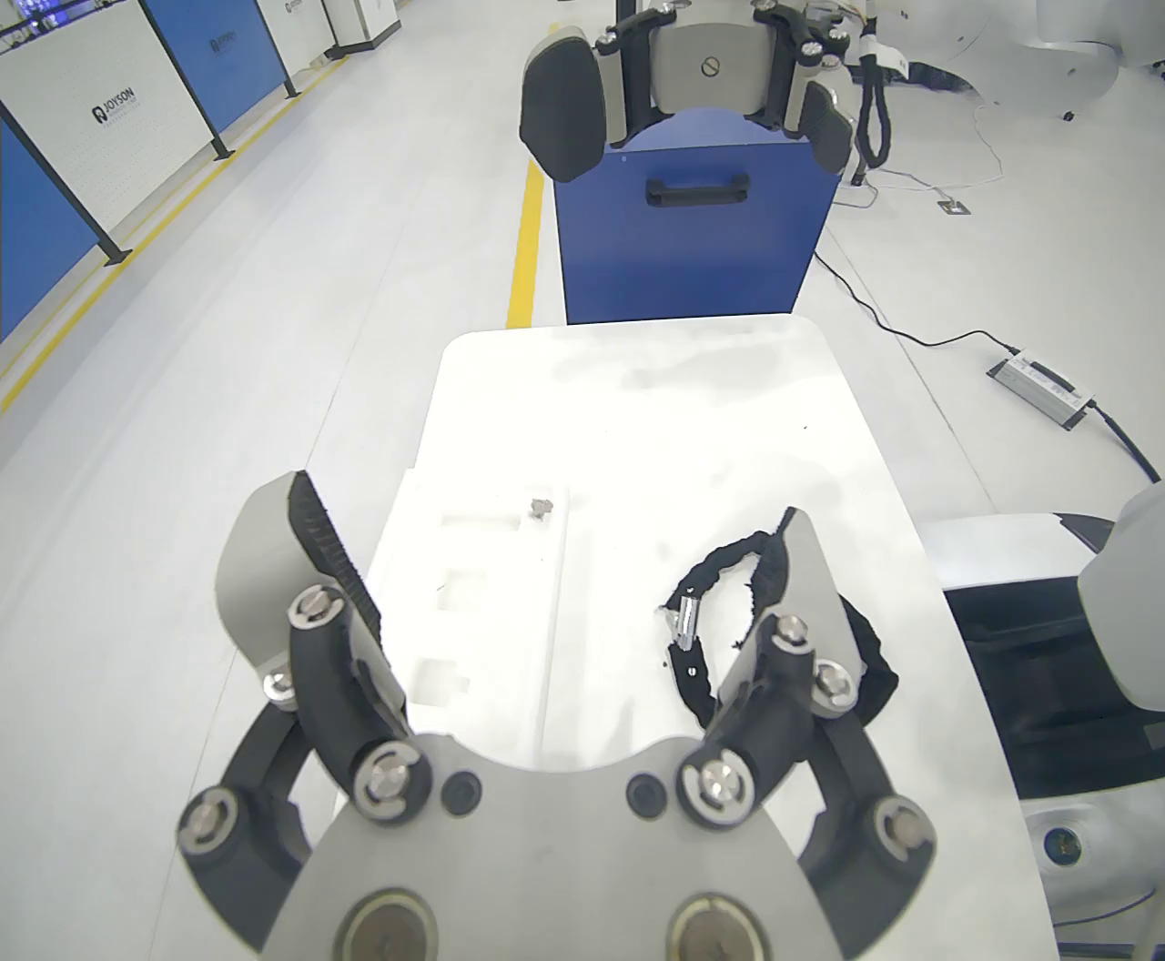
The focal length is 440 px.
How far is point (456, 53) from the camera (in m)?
3.920
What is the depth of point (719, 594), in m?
0.458
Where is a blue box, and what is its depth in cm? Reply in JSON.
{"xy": [637, 258], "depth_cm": 69.7}
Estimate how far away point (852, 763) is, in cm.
7.0
